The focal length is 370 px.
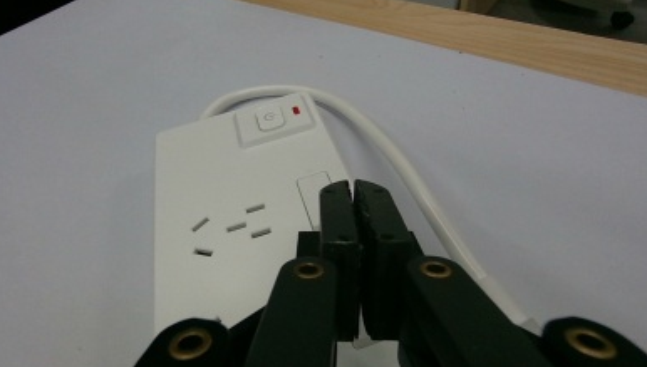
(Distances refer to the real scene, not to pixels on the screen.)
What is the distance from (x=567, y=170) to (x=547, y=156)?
1.1 centimetres

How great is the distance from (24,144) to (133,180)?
0.331 feet

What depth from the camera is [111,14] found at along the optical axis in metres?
0.364

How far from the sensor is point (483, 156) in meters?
0.186

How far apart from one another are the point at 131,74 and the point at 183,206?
182 mm

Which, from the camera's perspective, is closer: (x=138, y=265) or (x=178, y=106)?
(x=138, y=265)

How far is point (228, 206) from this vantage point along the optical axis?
0.151 metres

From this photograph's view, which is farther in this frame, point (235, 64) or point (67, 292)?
point (235, 64)

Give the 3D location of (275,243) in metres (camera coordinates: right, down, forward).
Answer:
(-0.018, 0.023, 0.137)

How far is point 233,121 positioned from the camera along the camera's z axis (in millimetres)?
188

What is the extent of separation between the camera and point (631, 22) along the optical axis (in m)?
1.269

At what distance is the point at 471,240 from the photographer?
0.156 m

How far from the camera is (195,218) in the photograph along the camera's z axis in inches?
5.90

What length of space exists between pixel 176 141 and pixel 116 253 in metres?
0.062

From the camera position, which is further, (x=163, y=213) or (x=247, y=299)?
(x=163, y=213)

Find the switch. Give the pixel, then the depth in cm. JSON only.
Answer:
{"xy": [269, 123], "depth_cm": 18.0}

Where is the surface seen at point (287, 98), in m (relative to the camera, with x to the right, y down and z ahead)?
(-0.019, -0.045, 0.193)

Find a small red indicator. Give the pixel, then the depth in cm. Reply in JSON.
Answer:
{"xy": [295, 109], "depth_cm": 18.4}

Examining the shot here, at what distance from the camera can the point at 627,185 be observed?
16.5 cm
